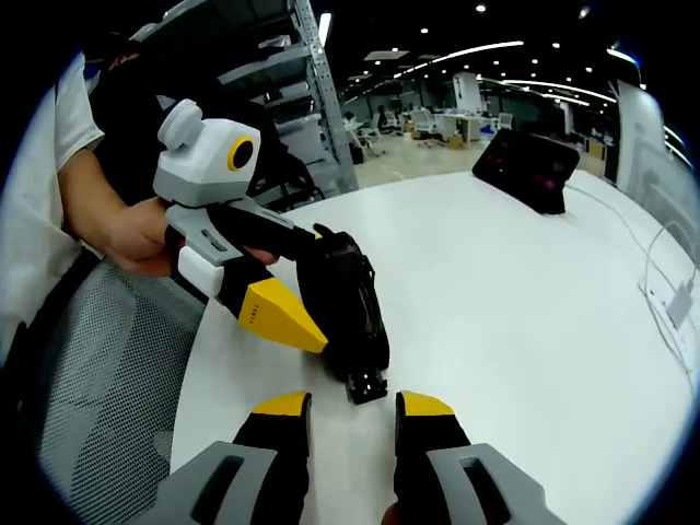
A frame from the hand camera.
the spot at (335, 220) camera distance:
39 cm
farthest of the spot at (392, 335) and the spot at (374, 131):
the spot at (374, 131)
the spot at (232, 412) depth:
15 cm
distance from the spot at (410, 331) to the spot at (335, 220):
26 cm
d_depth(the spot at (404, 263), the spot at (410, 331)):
8 cm
